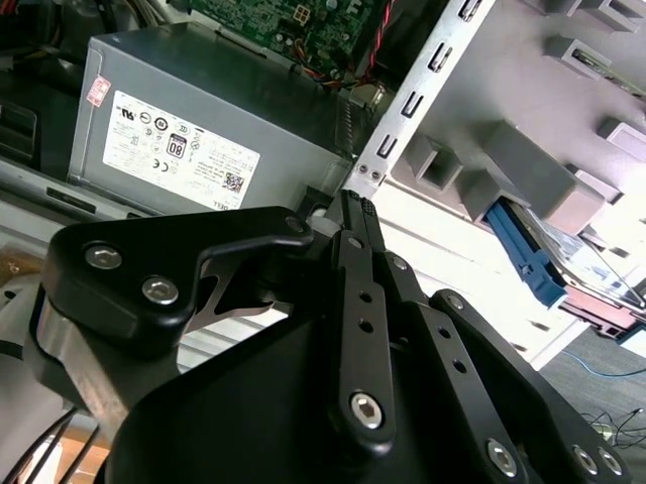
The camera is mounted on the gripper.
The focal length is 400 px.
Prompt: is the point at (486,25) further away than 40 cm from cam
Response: No

